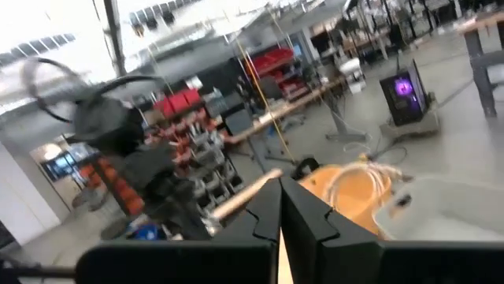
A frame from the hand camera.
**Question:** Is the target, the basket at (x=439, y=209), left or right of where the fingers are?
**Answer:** Right.

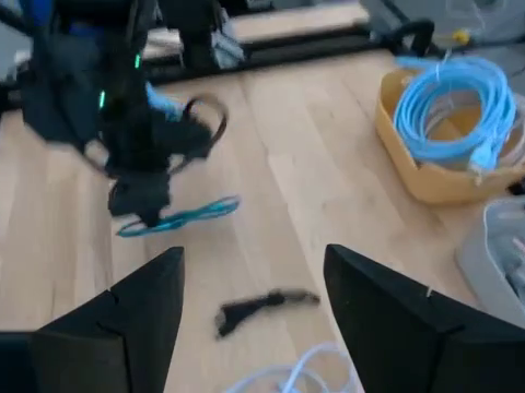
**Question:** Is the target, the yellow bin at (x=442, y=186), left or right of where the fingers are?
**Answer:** Right.

